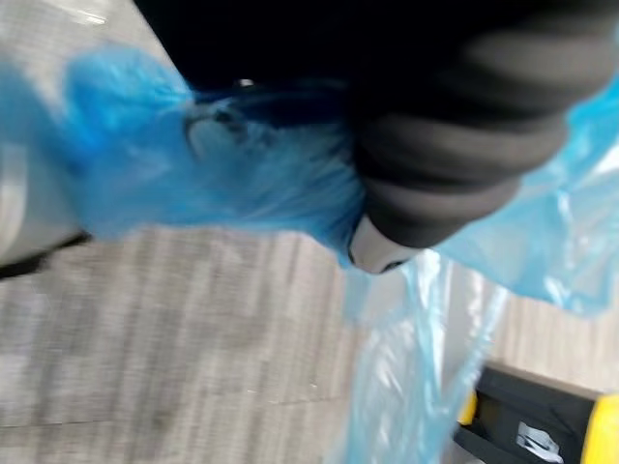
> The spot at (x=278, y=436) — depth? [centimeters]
From the viewpoint of this photo, the spot at (x=278, y=436) is 67.2 centimeters away.
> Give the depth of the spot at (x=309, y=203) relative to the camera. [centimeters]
The range from the camera to the spot at (x=309, y=203) is 9.2 centimeters.
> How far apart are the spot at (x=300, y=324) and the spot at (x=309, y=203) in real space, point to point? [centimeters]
The vector from the spot at (x=300, y=324) to the spot at (x=309, y=203) has a length of 63.8 centimeters.
